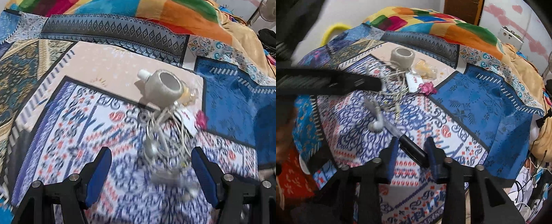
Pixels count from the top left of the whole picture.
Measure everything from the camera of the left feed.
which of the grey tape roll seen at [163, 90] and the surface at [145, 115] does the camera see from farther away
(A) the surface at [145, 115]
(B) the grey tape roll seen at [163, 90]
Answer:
A
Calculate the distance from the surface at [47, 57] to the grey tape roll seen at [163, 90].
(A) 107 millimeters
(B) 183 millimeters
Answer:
B
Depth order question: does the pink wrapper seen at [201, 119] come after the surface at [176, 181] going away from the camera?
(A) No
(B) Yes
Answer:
B
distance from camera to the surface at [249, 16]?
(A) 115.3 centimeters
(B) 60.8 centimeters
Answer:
A
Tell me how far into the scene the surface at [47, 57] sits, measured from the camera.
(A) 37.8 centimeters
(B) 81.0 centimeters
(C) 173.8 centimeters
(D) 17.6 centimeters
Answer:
D
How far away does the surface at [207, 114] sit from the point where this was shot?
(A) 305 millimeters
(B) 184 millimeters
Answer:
B
